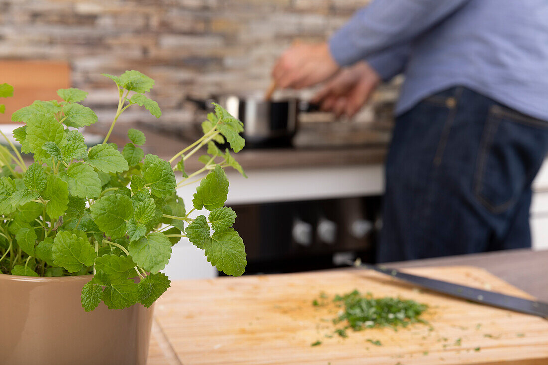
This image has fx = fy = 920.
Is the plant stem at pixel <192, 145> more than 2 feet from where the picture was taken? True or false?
true
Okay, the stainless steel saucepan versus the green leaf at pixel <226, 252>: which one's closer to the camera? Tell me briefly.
Should be the green leaf.
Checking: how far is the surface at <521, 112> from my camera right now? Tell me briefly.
5.4 feet or so.
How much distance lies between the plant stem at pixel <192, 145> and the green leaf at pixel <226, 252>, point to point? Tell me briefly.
Somewhere around 0.4 feet.
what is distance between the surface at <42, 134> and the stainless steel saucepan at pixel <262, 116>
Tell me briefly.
roughly 3.0 feet
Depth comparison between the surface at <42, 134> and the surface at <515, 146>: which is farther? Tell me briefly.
The surface at <515, 146>.
